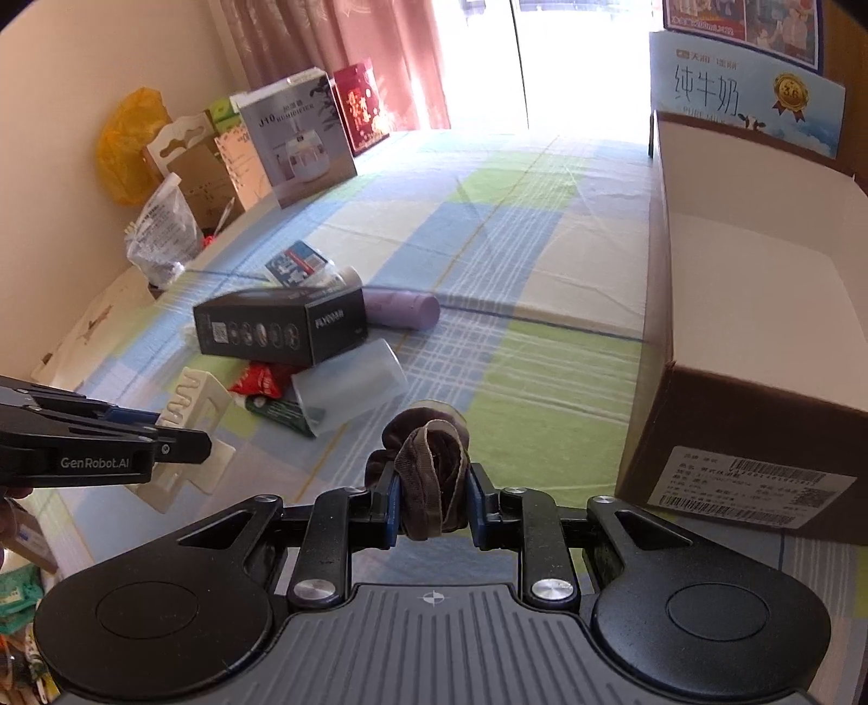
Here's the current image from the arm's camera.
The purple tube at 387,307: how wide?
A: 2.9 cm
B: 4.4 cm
A
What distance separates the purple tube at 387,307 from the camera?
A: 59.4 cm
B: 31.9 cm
B
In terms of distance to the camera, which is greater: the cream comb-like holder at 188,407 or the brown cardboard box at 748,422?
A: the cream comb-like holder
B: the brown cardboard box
A
